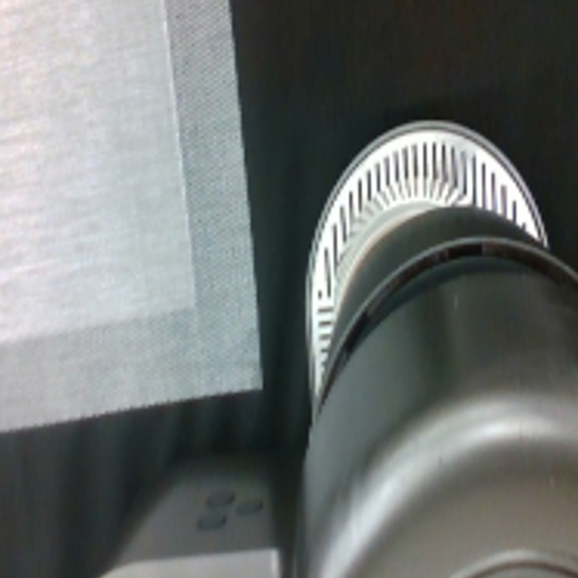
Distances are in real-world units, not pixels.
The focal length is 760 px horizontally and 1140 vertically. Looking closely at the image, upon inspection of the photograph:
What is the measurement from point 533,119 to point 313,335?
0.16 meters

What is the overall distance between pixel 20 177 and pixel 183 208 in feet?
0.36

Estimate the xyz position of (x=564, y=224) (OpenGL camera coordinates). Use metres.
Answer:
(0.171, 0.027, -0.471)

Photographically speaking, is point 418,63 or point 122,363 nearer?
point 418,63

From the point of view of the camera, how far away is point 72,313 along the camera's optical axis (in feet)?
1.71

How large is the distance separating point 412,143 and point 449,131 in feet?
0.07

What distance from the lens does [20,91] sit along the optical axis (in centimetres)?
50.7

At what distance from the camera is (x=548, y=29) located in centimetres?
46.1

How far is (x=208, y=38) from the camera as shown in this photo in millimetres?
488

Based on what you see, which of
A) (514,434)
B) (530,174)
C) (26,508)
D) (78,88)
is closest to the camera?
(514,434)

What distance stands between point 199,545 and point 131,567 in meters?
0.03

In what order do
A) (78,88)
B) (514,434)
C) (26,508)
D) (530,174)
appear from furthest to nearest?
1. (26,508)
2. (78,88)
3. (530,174)
4. (514,434)

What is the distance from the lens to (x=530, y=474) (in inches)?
6.74

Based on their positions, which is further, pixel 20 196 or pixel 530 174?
pixel 20 196

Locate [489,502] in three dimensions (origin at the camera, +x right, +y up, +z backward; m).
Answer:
(0.045, -0.032, -0.171)

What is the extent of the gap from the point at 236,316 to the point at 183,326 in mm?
36

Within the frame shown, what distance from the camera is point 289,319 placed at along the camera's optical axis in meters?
0.50

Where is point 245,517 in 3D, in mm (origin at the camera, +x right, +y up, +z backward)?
(-23, -83, -413)

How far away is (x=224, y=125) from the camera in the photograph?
49.2 cm

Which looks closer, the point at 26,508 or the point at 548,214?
the point at 548,214

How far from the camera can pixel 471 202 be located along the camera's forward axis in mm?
452

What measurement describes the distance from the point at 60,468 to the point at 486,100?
32.9 cm

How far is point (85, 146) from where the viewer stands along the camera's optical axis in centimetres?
50.6
